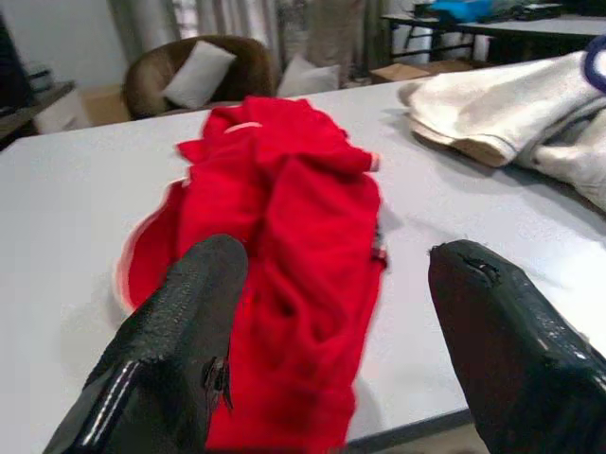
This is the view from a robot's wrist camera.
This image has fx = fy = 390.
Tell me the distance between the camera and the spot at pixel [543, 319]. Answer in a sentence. The estimated depth of the spot at pixel [543, 319] from the camera is 6.3 centimeters.
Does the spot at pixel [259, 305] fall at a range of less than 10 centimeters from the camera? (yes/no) no
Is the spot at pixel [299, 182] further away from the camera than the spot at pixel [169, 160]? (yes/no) no
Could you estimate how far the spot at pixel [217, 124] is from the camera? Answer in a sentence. The range from the camera to the spot at pixel [217, 124] is 55.2 centimeters.
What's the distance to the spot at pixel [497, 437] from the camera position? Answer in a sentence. The scene depth at the spot at pixel [497, 437] is 7.0 centimeters.
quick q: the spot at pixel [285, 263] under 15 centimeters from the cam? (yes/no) no
